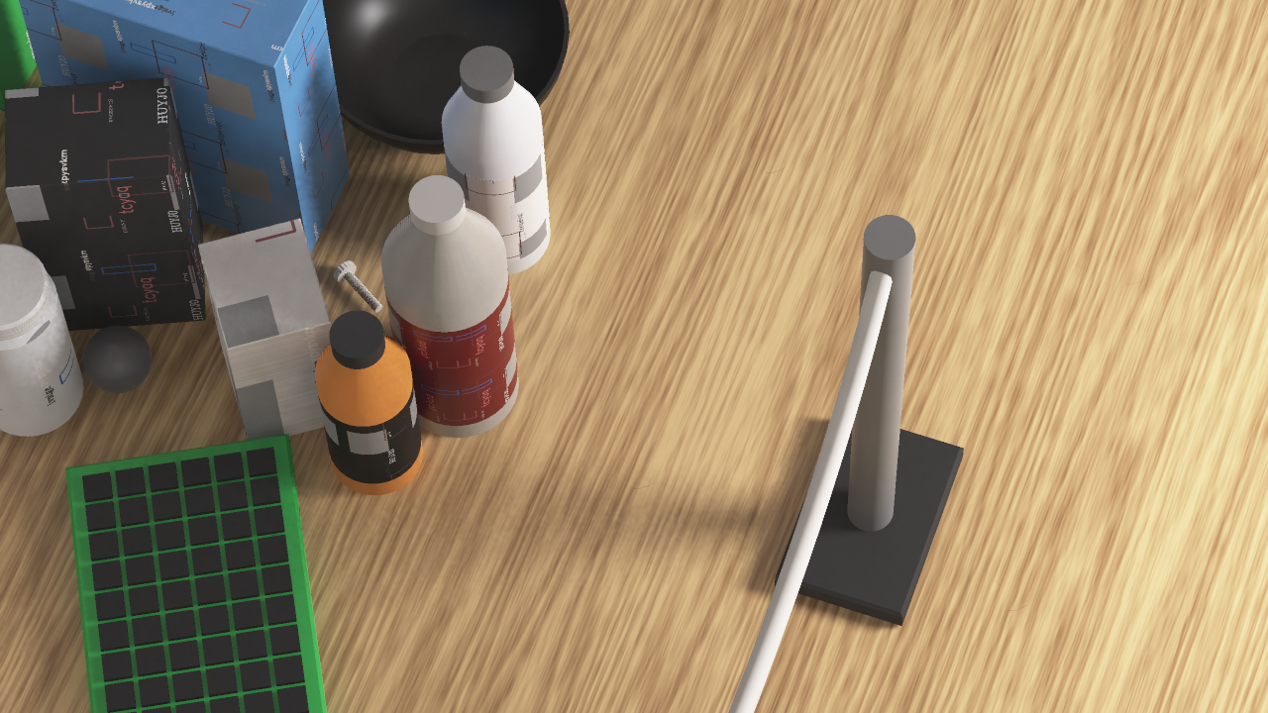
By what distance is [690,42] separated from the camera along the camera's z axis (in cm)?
245.6

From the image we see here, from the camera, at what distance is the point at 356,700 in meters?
2.250

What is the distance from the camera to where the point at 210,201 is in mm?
2375

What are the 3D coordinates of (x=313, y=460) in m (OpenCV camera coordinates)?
(-0.186, 0.061, 2.323)

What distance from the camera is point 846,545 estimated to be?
2.273 m

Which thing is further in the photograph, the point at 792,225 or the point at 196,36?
the point at 792,225

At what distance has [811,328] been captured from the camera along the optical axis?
2358 mm

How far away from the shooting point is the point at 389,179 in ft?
7.916

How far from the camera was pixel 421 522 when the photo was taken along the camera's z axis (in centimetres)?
230.2

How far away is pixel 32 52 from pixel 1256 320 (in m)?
0.757

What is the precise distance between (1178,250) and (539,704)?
476 mm

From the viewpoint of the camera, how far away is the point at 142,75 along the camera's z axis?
7.454ft

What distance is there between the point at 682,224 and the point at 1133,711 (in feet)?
1.331

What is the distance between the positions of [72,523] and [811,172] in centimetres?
49.0

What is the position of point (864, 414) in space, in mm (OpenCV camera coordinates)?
(124, 31, 2157)

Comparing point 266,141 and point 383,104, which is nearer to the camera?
point 266,141
